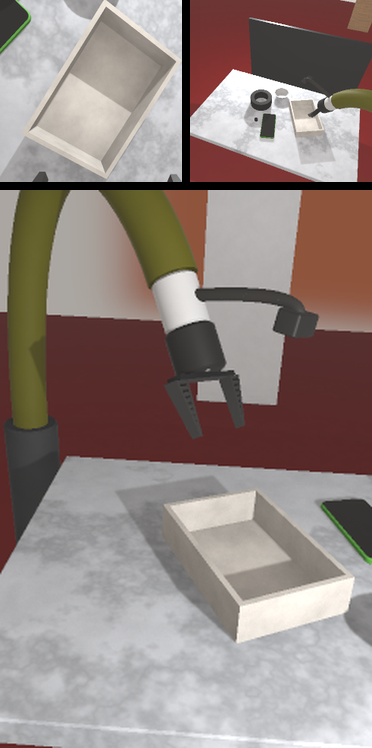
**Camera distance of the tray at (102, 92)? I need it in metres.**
0.267

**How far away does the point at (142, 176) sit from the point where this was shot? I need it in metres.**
0.272

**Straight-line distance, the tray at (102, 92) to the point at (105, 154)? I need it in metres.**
0.105

